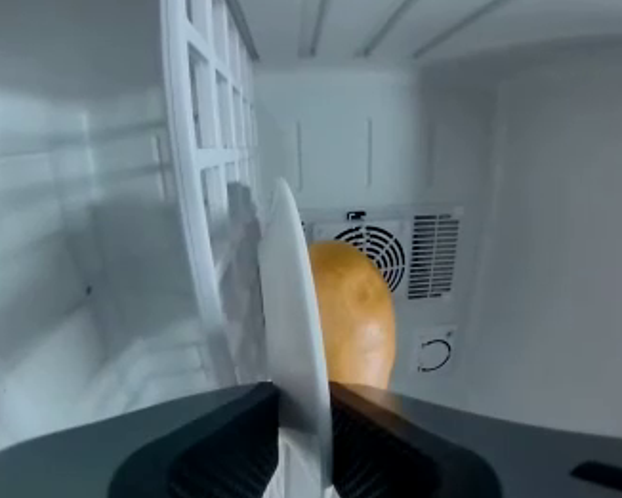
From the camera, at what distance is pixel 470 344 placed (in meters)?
0.306

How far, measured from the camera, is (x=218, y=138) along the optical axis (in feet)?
0.360

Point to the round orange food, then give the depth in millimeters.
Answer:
(363, 319), 132 millimeters

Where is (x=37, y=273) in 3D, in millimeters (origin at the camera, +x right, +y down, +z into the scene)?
(-209, 21, 169)

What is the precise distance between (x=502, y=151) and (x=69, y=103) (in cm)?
38.4

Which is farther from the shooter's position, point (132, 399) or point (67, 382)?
point (132, 399)

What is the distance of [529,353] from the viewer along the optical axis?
8.60 inches

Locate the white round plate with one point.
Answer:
[290,304]

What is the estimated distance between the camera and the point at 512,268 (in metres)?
0.238

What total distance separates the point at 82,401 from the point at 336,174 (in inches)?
12.14

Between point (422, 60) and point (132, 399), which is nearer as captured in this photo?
point (422, 60)

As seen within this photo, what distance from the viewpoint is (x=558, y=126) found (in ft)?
0.540

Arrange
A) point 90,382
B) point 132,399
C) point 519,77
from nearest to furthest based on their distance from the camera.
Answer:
point 519,77, point 90,382, point 132,399

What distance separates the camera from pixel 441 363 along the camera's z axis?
325mm

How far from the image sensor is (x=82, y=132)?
20.7 centimetres

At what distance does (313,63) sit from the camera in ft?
0.670

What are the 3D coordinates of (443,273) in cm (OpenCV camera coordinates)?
(13.8, 2.6, 28.6)

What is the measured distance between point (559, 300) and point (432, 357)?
16.9 cm

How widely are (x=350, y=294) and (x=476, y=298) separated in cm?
22.7
